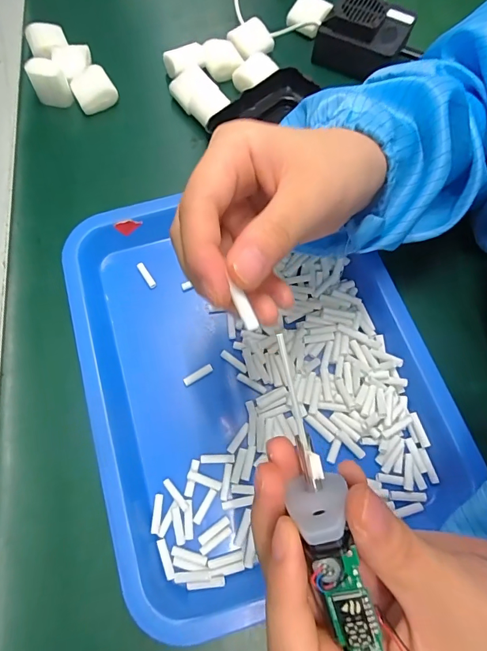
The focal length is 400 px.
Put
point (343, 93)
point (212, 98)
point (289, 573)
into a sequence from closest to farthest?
point (289, 573), point (343, 93), point (212, 98)

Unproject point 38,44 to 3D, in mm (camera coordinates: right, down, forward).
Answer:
(-204, -277, 375)

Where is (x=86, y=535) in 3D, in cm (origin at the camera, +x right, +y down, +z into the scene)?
(-10.3, 13.5, 25.1)

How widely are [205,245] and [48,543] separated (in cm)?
22.5

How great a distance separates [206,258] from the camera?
13.8 cm

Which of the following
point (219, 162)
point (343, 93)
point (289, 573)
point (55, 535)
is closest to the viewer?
point (289, 573)

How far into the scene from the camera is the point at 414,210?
0.214m

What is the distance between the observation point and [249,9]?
473 mm

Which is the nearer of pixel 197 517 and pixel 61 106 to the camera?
pixel 197 517

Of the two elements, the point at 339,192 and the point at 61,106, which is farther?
the point at 61,106

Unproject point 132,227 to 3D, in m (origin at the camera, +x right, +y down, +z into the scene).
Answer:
(-0.088, -0.076, 0.304)

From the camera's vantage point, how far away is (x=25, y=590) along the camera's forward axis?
233 mm

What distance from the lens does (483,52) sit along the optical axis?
254mm

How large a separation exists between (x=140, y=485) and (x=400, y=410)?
17.9cm

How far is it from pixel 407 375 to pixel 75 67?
40.5 centimetres

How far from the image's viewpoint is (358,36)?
0.374 metres

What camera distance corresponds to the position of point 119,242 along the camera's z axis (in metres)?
0.303

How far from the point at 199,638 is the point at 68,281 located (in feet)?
0.782

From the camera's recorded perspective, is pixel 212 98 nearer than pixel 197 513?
No

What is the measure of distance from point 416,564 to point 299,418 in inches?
5.86

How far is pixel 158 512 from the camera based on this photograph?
0.249m

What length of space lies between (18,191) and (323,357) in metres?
0.290

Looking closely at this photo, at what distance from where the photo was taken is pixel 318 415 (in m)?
0.276
